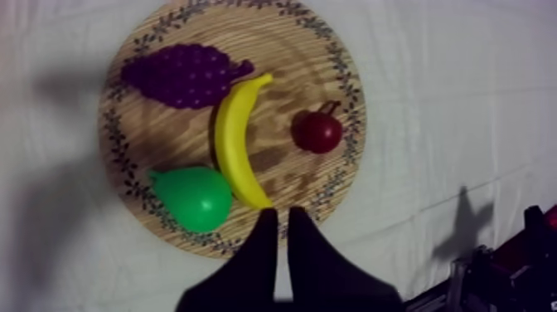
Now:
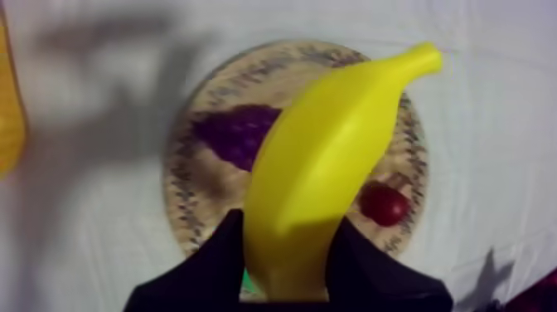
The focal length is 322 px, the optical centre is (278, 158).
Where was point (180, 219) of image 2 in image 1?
[114, 162]
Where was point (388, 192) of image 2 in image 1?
[317, 115]
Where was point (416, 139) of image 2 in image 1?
[345, 67]
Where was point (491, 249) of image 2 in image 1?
[464, 188]
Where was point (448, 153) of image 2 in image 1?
[386, 83]
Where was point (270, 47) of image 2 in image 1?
out of view
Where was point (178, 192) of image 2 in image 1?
[111, 135]
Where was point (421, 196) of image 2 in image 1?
[361, 124]
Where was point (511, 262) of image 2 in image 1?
[491, 203]
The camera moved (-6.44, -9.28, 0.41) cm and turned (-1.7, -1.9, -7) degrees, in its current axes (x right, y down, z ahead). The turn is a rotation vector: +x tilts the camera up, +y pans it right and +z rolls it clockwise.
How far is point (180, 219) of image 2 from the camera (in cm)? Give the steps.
In image 1: (114, 162)
Lens distortion: too large to triangulate
Depth ≈ 32.9 cm
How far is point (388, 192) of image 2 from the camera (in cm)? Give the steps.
In image 1: (317, 115)
Lens distortion: too large to triangulate
Depth ≈ 35.5 cm
